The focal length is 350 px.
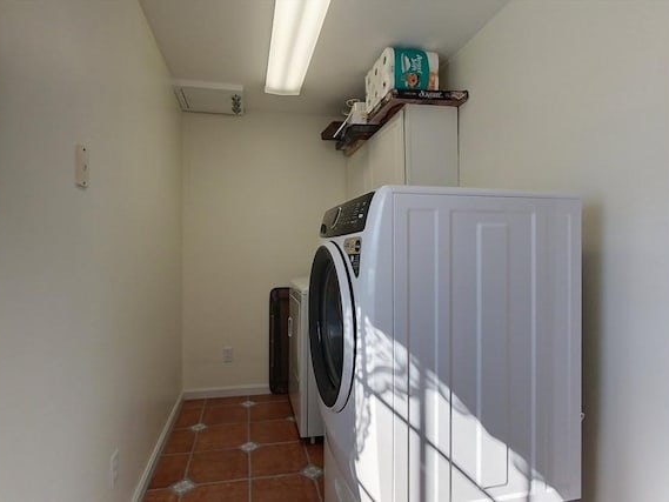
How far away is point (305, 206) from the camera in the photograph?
3000 millimetres

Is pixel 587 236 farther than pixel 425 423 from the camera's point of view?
Yes

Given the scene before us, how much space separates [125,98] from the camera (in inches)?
58.4

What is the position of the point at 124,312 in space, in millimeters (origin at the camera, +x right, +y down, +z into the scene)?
(-895, 260, 1470)

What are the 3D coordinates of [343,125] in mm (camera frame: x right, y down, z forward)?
(63, -877, 2454)

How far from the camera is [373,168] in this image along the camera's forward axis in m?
2.41

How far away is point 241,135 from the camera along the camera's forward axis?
2.87 meters

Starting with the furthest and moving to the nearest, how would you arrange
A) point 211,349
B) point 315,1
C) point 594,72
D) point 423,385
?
point 211,349
point 315,1
point 594,72
point 423,385

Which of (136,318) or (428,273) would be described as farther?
(136,318)

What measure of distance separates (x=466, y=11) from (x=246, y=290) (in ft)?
7.71

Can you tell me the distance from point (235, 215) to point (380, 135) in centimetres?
135

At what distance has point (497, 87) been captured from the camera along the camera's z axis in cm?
170

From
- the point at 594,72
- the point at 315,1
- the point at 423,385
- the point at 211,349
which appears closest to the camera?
the point at 423,385

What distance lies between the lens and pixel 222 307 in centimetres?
288

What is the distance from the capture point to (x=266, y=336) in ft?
9.66

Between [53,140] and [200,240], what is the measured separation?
1.95m

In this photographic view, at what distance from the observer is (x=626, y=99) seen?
3.72 ft

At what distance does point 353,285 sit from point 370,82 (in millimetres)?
1556

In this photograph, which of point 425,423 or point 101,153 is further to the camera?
point 101,153

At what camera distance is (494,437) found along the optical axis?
108 centimetres

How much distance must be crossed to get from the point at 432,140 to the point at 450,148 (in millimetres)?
124

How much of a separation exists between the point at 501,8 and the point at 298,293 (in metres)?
1.87

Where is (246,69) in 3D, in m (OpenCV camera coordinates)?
(-0.56, -1.15, 2.22)
